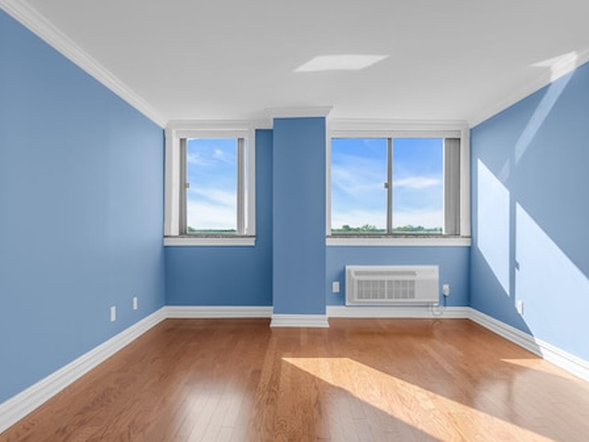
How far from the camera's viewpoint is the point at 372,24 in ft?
8.18

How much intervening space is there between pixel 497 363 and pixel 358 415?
5.29ft

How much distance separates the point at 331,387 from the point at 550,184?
8.37 ft

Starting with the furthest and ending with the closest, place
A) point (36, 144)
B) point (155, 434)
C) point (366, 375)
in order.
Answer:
point (366, 375) > point (36, 144) > point (155, 434)

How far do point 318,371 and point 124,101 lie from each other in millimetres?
3128

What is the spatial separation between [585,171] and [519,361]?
165cm

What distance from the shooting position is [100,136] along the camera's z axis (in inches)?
126

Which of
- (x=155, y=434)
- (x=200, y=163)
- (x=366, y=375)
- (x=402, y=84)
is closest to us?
(x=155, y=434)

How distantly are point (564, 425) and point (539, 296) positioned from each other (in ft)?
4.90

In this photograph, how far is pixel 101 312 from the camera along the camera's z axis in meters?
3.17

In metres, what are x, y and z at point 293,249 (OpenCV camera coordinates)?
(0.00, 0.33, 4.28)

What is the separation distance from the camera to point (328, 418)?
2.15 metres

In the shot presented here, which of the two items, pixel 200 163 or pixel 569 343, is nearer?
pixel 569 343

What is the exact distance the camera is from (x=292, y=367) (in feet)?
9.80

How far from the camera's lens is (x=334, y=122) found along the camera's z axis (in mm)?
4675

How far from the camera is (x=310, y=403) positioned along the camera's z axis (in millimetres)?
2350

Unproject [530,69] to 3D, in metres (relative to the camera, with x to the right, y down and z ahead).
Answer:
(2.01, -1.29, 3.17)

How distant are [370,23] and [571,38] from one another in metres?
1.48

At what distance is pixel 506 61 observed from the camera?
302 cm

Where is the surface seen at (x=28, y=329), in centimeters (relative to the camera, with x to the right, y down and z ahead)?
(-165, 68, 227)

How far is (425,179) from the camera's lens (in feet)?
16.1

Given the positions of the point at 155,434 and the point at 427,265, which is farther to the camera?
the point at 427,265

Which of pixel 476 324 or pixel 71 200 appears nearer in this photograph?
pixel 71 200
